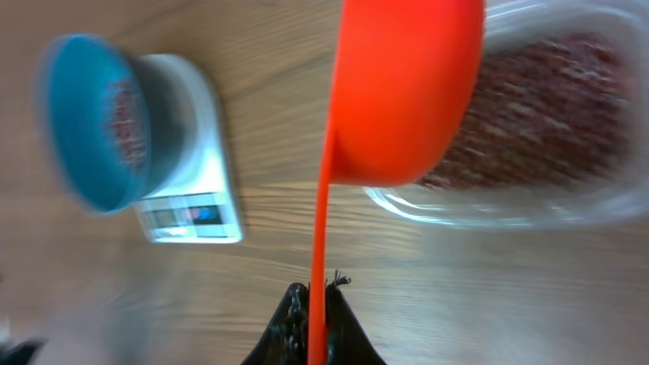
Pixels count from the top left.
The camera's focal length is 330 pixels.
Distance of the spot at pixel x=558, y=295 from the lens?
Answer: 24.2 centimeters
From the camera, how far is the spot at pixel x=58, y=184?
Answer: 56.6 centimeters
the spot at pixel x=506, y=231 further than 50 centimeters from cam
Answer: no
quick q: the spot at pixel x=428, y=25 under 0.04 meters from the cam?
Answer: no
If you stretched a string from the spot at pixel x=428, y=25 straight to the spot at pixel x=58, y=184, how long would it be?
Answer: 68.2 centimeters
